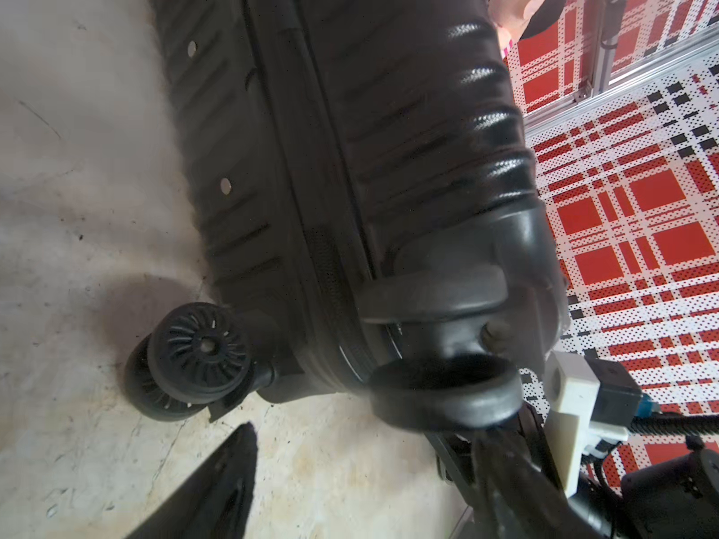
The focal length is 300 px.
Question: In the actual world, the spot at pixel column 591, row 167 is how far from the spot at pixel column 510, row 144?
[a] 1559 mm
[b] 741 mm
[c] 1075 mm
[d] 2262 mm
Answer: b

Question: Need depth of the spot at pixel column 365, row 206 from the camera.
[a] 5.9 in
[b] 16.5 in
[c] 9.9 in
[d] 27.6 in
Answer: a

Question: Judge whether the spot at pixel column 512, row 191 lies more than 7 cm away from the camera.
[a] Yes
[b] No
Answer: a

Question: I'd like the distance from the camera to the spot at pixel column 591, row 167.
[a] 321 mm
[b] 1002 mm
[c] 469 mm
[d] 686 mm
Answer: d

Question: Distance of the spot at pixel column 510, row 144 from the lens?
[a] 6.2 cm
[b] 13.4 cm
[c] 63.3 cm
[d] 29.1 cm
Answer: b

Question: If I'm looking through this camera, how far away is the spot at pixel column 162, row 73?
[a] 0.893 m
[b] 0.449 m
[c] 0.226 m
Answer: c

